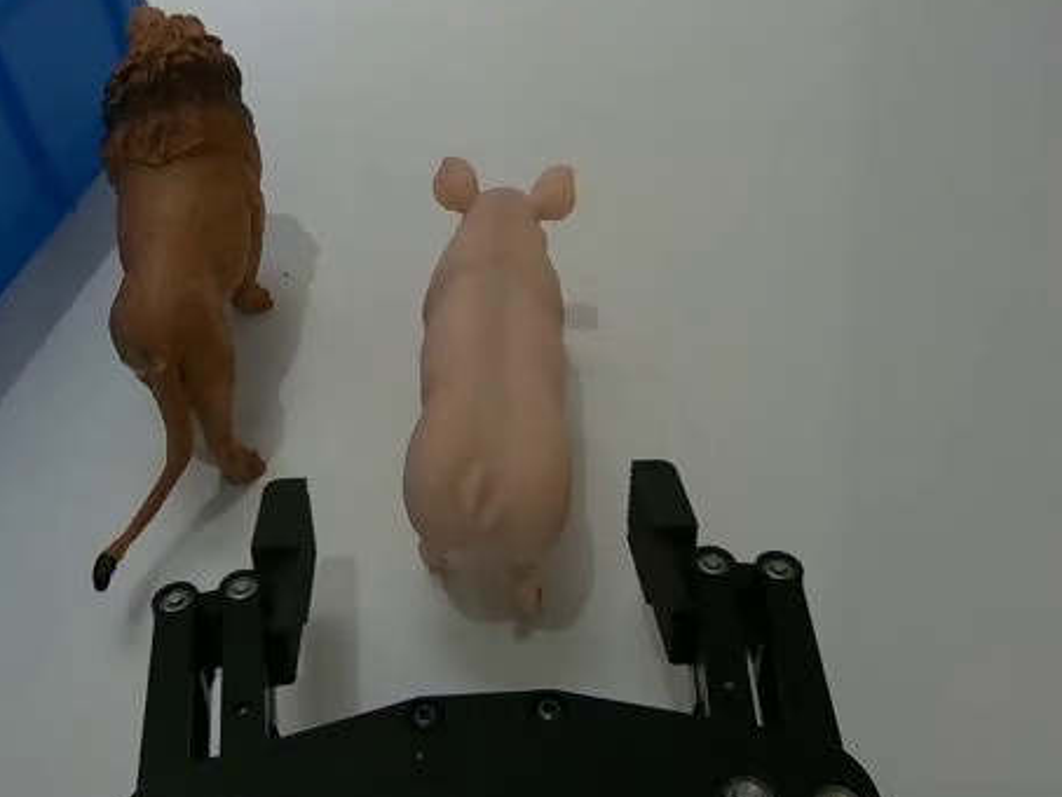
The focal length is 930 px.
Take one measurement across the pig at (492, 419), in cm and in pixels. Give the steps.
Real size ≈ 8.8 cm
Edges: (480, 598), (508, 188)
Apparent size = √((508 - 480)² + (598 - 188)²) = 411 px
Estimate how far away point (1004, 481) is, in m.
0.206
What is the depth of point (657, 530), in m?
0.155
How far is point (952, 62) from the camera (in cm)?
30.7
